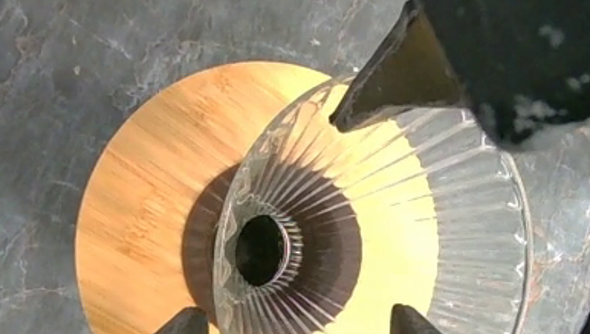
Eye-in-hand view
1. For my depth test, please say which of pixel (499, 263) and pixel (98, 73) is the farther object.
Pixel (98, 73).
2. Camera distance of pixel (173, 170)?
About 7.8 inches.
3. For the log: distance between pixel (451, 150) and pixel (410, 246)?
About 1.3 inches.
